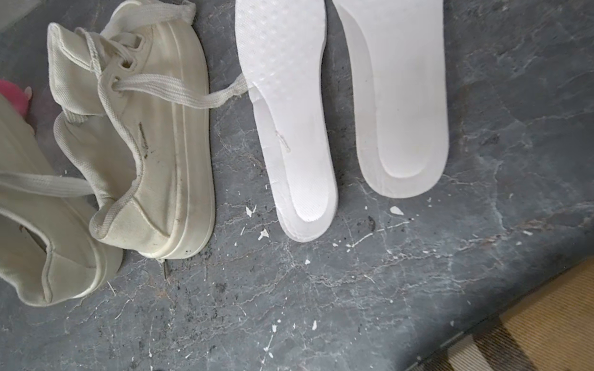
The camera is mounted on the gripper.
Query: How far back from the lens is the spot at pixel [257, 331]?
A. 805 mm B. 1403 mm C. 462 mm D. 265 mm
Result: D. 265 mm
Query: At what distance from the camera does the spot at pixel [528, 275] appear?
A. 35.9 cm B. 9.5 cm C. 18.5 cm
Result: C. 18.5 cm
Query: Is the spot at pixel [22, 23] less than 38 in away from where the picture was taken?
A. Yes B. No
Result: A. Yes
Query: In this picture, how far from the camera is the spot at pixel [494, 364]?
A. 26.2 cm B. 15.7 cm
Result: B. 15.7 cm
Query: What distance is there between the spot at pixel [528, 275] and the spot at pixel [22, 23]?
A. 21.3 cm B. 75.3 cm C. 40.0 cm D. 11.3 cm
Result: B. 75.3 cm
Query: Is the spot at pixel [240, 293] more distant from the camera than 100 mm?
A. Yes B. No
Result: A. Yes
